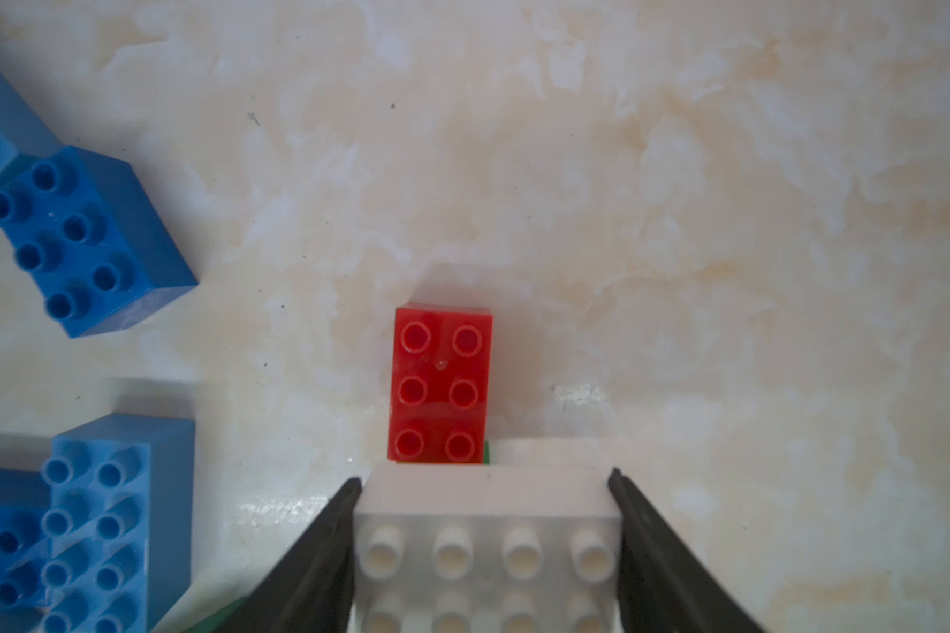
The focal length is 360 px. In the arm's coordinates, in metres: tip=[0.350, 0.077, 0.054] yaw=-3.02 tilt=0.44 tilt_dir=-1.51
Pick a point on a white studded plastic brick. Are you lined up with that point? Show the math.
White studded plastic brick: at (485, 524)
Spot straight below the gripper: (488, 506)
Offset right in the picture ≈ -0.001 m
Offset up in the picture ≈ 0.007 m (measured parallel to the ground, though from here the point appears below the landing spot)
Picture right, in the arm's axes = (cos(yaw), sin(yaw)) = (cos(-3.02), sin(-3.02)) = (-0.993, -0.121)
Picture up, in the arm's axes = (-sin(yaw), cos(yaw)) = (0.121, -0.993)
Move = offset right · picture right + offset up · picture up = -0.001 · (-0.993, -0.121) + 0.007 · (0.121, -0.993) = (0.002, -0.007) m
Target = tip + move = (0.350, 0.077) + (0.002, -0.007) = (0.352, 0.070) m
Distance to move = √(0.002² + (-0.007)²) = 0.007 m
Lined up (within 0.02 m)? 0.007 < 0.02, so yes
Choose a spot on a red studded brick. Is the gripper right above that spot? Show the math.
Red studded brick: at (443, 386)
Spot straight below the gripper: (488, 506)
Offset right in the picture ≈ -0.014 m
Offset up in the picture ≈ 0.024 m
Picture right, in the arm's axes = (cos(yaw), sin(yaw)) = (cos(-3.02), sin(-3.02)) = (-0.993, -0.121)
Picture up, in the arm's axes = (-sin(yaw), cos(yaw)) = (0.121, -0.993)
Move = offset right · picture right + offset up · picture up = -0.014 · (-0.993, -0.121) + 0.024 · (0.121, -0.993) = (0.017, -0.022) m
Target = tip + move = (0.350, 0.077) + (0.017, -0.022) = (0.367, 0.055) m
Distance to move = √(0.017² + (-0.022)²) = 0.028 m
Lined up (within 0.02 m)? 0.028 ≥ 0.02, so no
